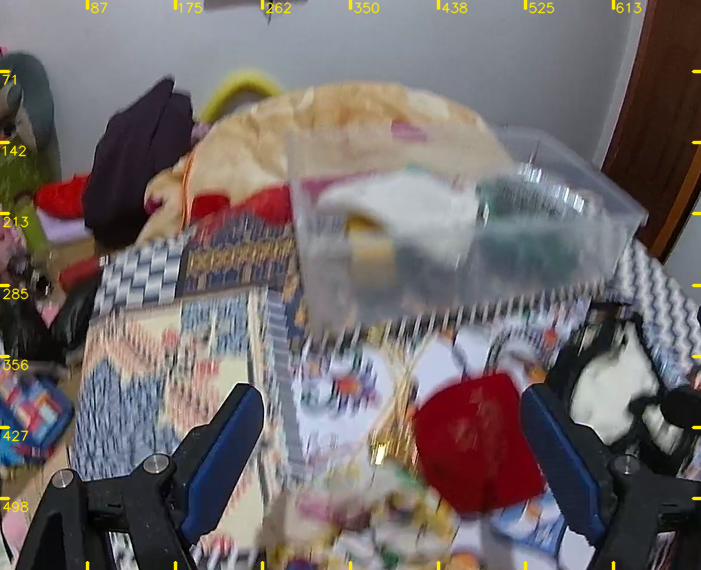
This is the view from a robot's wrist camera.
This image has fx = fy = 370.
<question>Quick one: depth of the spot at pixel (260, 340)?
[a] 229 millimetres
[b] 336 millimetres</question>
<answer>[a] 229 millimetres</answer>
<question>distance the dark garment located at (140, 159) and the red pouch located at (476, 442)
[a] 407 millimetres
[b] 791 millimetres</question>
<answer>[b] 791 millimetres</answer>
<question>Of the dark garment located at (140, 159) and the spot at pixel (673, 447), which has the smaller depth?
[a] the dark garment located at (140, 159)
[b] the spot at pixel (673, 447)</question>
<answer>[b] the spot at pixel (673, 447)</answer>
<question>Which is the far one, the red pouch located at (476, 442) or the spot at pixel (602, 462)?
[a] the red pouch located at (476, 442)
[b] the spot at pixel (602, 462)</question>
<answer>[a] the red pouch located at (476, 442)</answer>
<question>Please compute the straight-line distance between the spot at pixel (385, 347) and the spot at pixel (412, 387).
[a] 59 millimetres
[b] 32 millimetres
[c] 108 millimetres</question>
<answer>[b] 32 millimetres</answer>
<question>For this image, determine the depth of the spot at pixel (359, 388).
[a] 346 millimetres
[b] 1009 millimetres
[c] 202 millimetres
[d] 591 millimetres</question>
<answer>[c] 202 millimetres</answer>
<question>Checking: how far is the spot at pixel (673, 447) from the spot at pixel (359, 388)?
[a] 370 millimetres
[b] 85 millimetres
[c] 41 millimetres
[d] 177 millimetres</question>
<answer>[d] 177 millimetres</answer>
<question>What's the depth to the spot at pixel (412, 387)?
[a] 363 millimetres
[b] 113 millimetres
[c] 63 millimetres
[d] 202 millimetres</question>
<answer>[d] 202 millimetres</answer>
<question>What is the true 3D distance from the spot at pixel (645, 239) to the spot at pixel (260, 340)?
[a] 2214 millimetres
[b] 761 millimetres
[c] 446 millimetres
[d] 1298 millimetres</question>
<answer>[a] 2214 millimetres</answer>
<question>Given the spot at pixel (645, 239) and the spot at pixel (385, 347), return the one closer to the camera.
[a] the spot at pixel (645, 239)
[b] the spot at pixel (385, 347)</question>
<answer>[b] the spot at pixel (385, 347)</answer>
